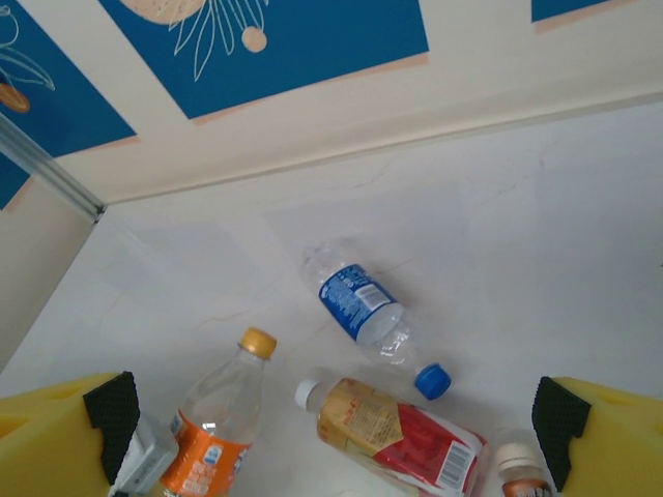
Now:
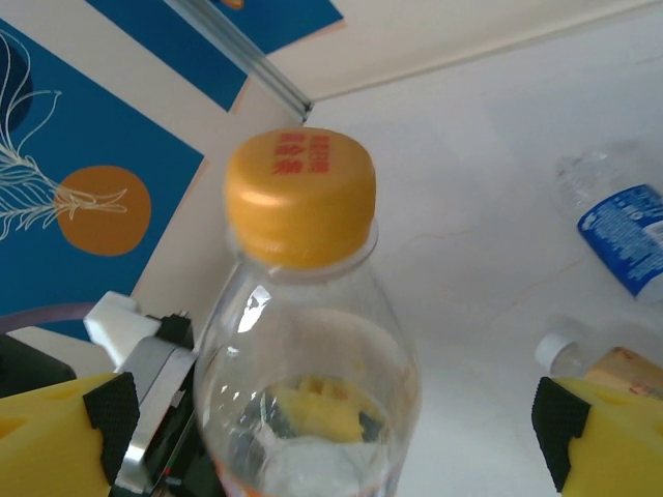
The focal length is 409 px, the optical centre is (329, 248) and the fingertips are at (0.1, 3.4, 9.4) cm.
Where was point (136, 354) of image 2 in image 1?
out of view
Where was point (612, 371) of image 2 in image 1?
[339, 394]
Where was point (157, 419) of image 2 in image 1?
out of view
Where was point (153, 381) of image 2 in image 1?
out of view
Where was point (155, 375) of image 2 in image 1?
out of view
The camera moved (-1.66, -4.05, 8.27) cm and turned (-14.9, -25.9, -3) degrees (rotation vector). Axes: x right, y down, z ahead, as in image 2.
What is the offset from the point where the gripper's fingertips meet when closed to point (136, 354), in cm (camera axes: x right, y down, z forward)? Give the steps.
Same point in image 1: out of view, so can't triangulate
Estimated depth ≈ 14.7 cm
Right of the camera = (x - centre x) · depth / focal length = (136 - 329) · 14.7 / 409 = -6.9 cm
Down from the camera = (y - centre y) · depth / focal length = (354 - 248) · 14.7 / 409 = 3.8 cm
From the fingertips = (right, down, depth) - fingertips = (-6.9, 3.8, 14.7) - (0.1, 3.4, 9.4) = (-7.0, 0.4, 5.3) cm
Would closing now pinch that exact spot? no
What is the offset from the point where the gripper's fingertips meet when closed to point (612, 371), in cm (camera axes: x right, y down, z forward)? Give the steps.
Same point in image 1: (339, 394)
Lens distortion: small
With the camera's turn undone = (339, 394) rotated by (14.9, 25.9, 3) degrees = (528, 296)
Parallax in x = 528 - 612 = -84 px
Pixels from centre = 528 - 329 = 199 px
Depth = (focal length · move right - pixels from centre · move ahead) / parallax = (409 · (-1.66) - 199 · 8.27) / (-84) = (-678.94 - 1645.73) / (-84) = -2324.67 / (-84) = 27.7 cm
Right of the camera ≈ 19.5 cm
Down from the camera ≈ 8.4 cm
From the fingertips = (right, down, depth) - fingertips = (19.5, 8.4, 27.7) - (0.1, 3.4, 9.4) = (19.4, 5.0, 18.3) cm
Would closing now pinch that exact spot? no
